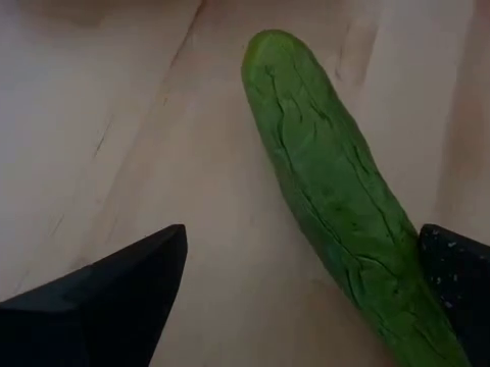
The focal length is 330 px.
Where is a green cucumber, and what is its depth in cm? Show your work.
Pixel: (328, 194)
Opposite edges: (304, 233), (387, 187)
Size in the image = √((387 - 304)² + (233 - 187)²) = 95 px
Real size ≈ 3.0 cm
Distance from the camera = focal length × real size / size in the image = 330 × 3.0 / 95 = 10.4 cm
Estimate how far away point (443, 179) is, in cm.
12.6
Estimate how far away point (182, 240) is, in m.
0.102
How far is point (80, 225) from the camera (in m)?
0.126
